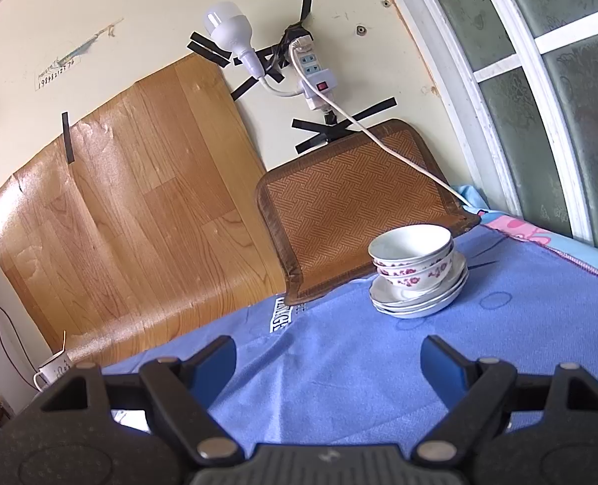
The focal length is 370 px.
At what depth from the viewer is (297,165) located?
0.736 metres

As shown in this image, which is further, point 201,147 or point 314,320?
point 201,147

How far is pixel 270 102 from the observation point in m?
0.730

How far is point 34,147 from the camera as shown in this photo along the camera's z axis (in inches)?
28.95

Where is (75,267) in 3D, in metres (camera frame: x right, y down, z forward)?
(-0.549, 0.056, 0.792)

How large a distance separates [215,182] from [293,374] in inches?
19.10

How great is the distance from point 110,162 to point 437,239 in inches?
27.41

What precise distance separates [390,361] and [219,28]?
2.030 feet

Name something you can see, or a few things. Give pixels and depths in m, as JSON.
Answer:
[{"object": "white power strip", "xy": [312, 77], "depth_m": 0.650}]

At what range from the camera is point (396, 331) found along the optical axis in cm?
37.9

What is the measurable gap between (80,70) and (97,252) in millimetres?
440

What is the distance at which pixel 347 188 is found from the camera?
725mm

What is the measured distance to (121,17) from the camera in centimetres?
68.1

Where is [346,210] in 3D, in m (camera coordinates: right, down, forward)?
(0.093, -0.063, 0.730)

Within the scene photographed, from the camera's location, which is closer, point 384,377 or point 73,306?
point 384,377

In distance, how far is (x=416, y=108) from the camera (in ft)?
2.402

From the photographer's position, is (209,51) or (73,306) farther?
(73,306)

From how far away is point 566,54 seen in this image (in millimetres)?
326
